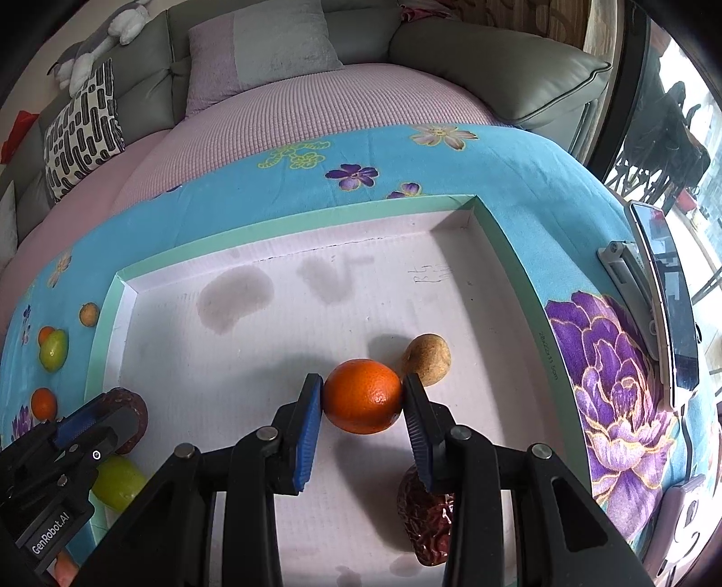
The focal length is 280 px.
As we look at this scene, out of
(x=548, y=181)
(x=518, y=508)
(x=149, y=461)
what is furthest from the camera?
(x=548, y=181)

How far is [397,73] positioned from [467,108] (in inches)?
7.96

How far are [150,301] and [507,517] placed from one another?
28.3 centimetres

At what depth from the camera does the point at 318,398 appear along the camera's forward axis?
10.7 cm

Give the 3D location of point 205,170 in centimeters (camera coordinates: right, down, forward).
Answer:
(-21.5, -19.5, 30.7)

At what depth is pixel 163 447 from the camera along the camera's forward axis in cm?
12.4

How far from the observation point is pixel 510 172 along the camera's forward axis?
222mm

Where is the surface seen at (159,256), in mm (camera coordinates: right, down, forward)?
(-147, -40, 162)

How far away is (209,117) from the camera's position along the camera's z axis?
0.400 m

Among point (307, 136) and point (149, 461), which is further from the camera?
point (307, 136)

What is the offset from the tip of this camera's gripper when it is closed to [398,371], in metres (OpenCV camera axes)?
(0.019, -0.005, 0.012)

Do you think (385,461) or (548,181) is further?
(548,181)

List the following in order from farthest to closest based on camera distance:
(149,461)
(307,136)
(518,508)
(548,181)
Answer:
1. (307,136)
2. (548,181)
3. (149,461)
4. (518,508)

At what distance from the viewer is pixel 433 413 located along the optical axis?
0.290ft

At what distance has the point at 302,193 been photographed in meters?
0.223

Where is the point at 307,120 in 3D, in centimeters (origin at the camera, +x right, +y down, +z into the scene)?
(-7.4, -26.8, 31.8)

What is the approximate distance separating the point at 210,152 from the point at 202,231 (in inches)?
8.13

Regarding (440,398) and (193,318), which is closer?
(440,398)

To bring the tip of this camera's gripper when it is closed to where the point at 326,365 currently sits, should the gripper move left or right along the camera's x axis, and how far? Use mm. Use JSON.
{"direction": "left", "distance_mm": 19}

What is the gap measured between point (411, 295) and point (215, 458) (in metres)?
0.133

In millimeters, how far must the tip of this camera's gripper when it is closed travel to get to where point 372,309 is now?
49

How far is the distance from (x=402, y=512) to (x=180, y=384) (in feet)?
0.481

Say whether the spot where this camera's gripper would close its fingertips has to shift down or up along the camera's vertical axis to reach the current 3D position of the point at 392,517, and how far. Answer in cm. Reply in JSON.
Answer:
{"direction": "down", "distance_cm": 6.3}

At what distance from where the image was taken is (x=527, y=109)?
29.0 centimetres

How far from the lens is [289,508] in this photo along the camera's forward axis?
0.360ft

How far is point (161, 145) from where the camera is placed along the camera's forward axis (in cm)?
39.8

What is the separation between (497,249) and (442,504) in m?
0.142
